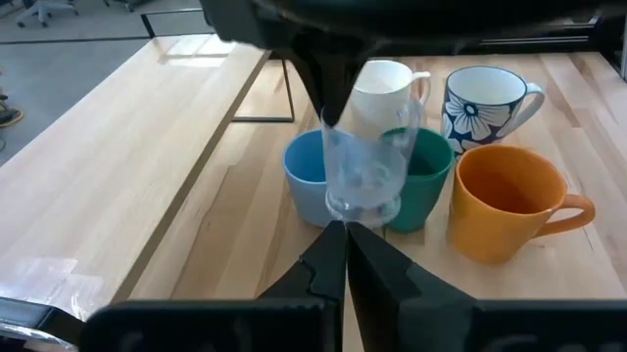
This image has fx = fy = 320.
The estimated depth of the dark green cup at (x=432, y=155) from the camera is 13.3 inches.
Seen from the gripper's frame, the fingertips reach the flowered grey-white mug by moving 8.1 inches right, 0.9 inches up and 12.5 inches forward.
Relative to the camera, the light blue cup at (x=304, y=156) sits at a depth of 15.3 inches.
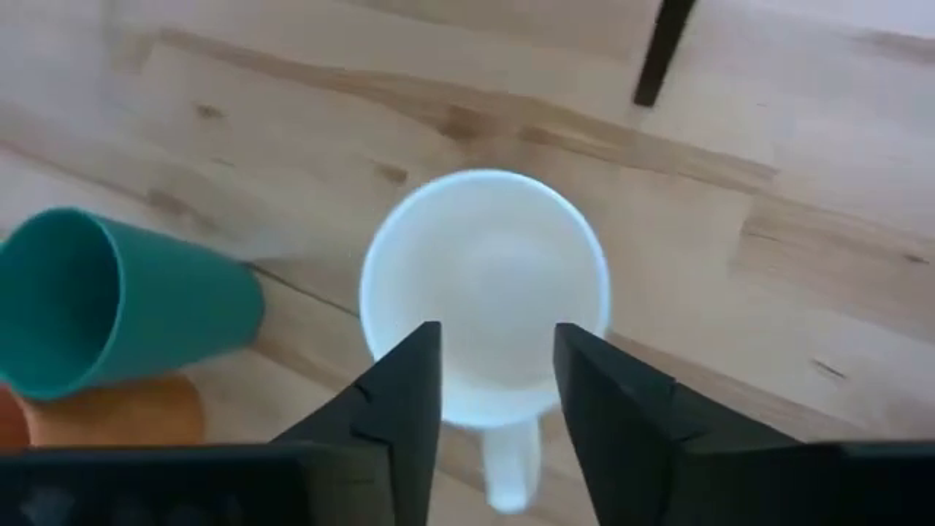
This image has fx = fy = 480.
The estimated depth of the dark green cup from the camera is 7.4 inches.
Relative to the camera, the white mug sits at a depth of 7.3 inches.
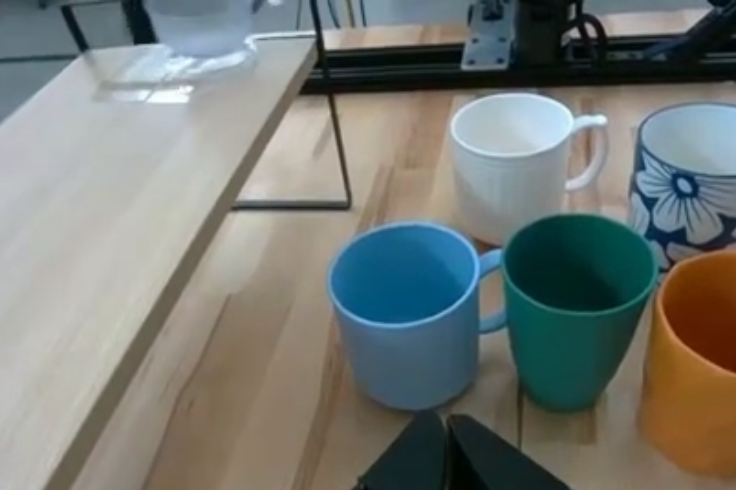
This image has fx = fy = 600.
The estimated depth of the flowered grey-white mug at (x=716, y=149) from the camera is 15.5 inches.
Relative to the camera, the light blue cup at (x=407, y=273) sits at a depth of 15.2 inches.
